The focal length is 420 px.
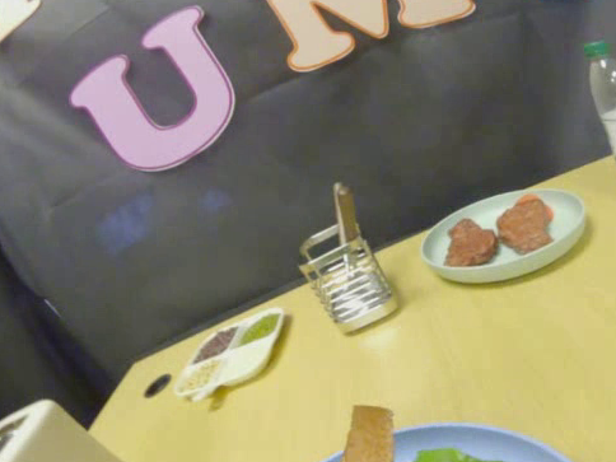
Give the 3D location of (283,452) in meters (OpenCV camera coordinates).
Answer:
(-0.027, 0.204, 0.296)

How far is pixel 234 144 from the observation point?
0.758 m

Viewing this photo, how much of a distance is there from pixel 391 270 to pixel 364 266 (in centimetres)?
11.3

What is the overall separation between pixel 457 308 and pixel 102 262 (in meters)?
0.713

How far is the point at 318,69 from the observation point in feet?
2.333

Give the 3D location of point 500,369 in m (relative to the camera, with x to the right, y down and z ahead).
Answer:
(0.145, 0.117, 0.274)

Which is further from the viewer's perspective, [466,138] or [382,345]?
[466,138]

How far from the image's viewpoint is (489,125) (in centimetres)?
70.9

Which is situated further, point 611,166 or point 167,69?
point 167,69

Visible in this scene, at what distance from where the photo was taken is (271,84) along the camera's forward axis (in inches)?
28.51

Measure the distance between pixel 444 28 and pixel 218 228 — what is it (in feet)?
1.990

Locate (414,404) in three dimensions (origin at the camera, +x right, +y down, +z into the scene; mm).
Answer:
(80, 150, 284)

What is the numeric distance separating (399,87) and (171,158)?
442 millimetres

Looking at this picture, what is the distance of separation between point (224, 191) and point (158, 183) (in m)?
0.138

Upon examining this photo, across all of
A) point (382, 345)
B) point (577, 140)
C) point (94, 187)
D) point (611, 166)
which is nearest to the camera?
point (382, 345)

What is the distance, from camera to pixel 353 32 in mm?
685

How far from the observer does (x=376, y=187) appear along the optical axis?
2.485 feet

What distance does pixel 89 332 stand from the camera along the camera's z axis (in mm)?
817

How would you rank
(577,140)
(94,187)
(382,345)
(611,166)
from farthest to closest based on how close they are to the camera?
1. (94,187)
2. (577,140)
3. (611,166)
4. (382,345)

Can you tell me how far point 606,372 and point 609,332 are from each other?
49mm

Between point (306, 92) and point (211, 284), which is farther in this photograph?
point (211, 284)

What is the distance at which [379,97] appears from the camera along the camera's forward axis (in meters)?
0.716

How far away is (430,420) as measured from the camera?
0.847 feet
